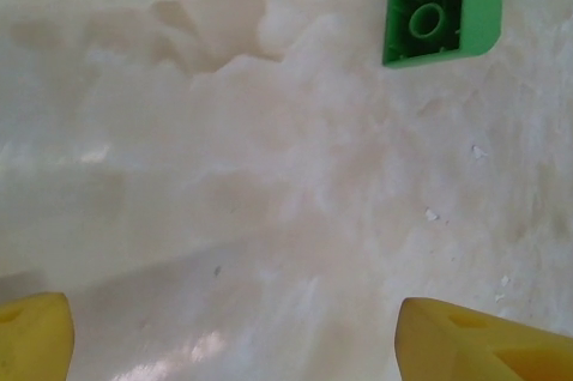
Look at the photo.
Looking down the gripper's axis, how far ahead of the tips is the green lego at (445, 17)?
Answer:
10.4 cm
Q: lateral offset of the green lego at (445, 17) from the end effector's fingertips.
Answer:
7.6 cm to the right
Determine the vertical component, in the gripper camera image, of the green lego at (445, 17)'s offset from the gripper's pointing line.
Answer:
4.0 cm up
